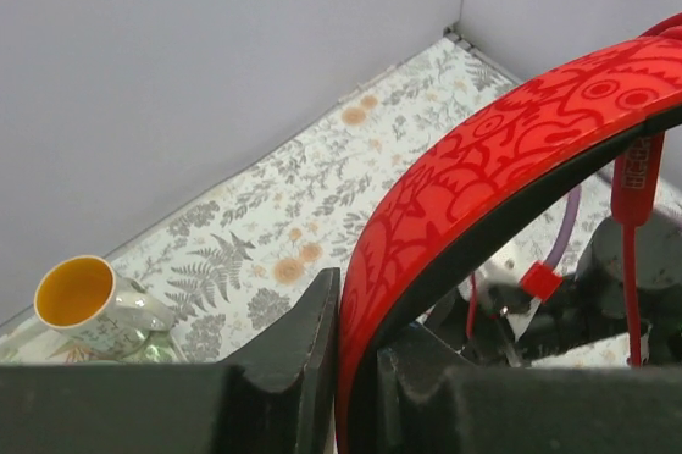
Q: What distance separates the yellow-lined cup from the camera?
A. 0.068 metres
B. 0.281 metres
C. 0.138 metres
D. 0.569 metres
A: D. 0.569 metres
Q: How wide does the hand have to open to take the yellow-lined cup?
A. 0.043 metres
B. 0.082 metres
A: B. 0.082 metres
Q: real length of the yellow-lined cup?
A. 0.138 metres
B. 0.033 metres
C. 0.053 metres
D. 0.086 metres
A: A. 0.138 metres
